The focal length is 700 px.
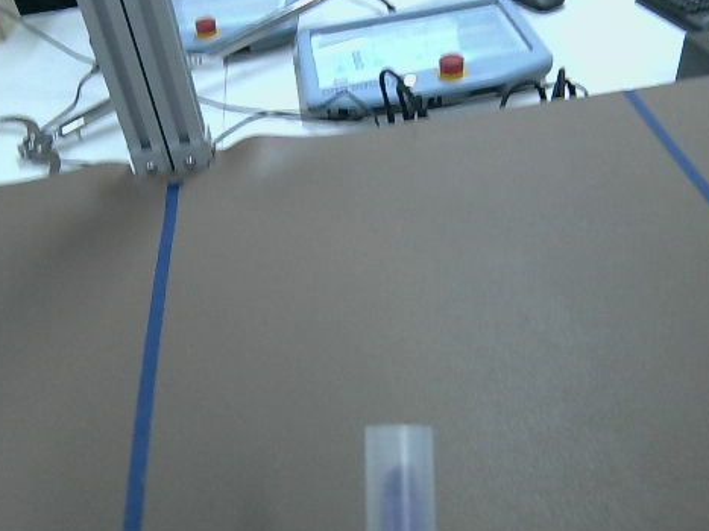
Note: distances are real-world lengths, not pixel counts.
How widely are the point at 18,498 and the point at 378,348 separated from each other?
0.217m

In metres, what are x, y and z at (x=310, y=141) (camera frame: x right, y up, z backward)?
(-0.039, 0.109, -0.614)

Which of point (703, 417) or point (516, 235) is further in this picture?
point (516, 235)

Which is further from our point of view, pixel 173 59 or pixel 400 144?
pixel 400 144

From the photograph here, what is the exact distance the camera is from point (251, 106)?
2.876ft

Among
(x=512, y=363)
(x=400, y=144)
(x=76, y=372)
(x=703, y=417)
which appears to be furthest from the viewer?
(x=400, y=144)

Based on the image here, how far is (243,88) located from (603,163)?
1.706 feet

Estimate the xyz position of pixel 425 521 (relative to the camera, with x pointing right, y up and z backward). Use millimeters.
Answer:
(15, -53, -147)

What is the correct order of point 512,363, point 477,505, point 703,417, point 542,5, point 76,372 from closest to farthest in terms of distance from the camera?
point 477,505 < point 703,417 < point 512,363 < point 76,372 < point 542,5

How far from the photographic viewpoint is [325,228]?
0.524 m

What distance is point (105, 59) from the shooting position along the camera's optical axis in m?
0.520

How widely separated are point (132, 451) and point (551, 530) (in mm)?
227

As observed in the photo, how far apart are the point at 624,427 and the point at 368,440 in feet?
0.878

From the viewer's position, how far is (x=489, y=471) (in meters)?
0.365

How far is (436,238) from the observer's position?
1.649ft

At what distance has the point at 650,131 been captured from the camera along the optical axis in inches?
22.58

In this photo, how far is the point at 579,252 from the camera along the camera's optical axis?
0.477 m

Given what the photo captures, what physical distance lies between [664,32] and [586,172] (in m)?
0.493

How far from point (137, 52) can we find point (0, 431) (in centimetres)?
28.5

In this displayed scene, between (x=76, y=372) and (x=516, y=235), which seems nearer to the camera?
(x=76, y=372)

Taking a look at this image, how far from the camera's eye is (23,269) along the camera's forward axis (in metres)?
0.525

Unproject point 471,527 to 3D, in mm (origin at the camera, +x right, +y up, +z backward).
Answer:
(57, -127, -344)

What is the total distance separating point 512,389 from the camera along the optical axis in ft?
1.313
